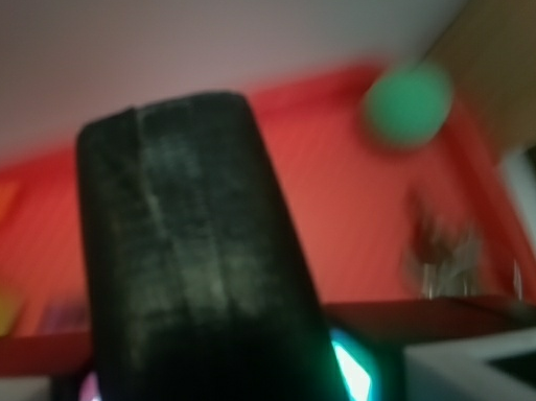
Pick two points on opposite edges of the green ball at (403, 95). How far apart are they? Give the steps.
Physical span ≈ 4.0 cm
Opposite edges: (383, 75), (438, 130)
Apparent span = √((438 - 383)² + (130 - 75)²) = 78 px
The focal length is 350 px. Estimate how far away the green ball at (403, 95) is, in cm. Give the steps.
Depth = focal length · physical span / apparent span = 350 · 4.0 / 78 = 17.9 cm
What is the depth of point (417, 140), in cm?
17.6
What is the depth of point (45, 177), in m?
0.185
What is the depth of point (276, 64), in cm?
17.5
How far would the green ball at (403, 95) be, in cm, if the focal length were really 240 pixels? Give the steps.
Depth = focal length · physical span / apparent span = 240 · 4.0 / 78 = 12.3 cm
